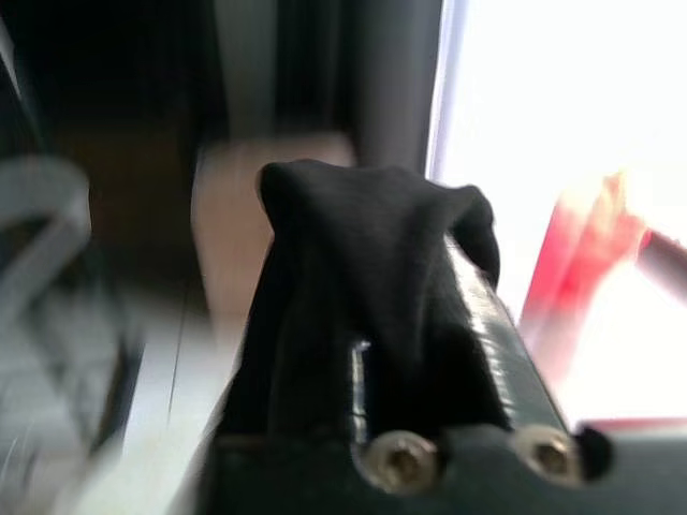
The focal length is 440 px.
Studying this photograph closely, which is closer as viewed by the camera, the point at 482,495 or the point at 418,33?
the point at 482,495

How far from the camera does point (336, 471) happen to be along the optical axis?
60 millimetres

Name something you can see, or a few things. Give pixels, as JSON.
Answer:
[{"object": "black cloth", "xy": [365, 247]}]

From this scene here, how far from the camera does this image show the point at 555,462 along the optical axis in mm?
64

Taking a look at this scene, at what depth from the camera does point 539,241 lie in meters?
0.80

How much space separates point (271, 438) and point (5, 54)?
0.94m

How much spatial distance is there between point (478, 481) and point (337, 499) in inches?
0.77

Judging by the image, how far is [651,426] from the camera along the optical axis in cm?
6.4

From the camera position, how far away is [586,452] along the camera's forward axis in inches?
2.51

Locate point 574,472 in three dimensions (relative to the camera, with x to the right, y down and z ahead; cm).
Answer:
(3.4, 3.2, 6.2)

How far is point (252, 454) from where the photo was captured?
0.06m

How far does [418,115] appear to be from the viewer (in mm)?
920

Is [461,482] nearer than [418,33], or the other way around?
[461,482]

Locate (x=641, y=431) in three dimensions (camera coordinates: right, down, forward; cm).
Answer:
(4.4, 2.6, 6.3)

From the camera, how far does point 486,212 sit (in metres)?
0.09

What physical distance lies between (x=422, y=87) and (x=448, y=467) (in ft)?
3.01
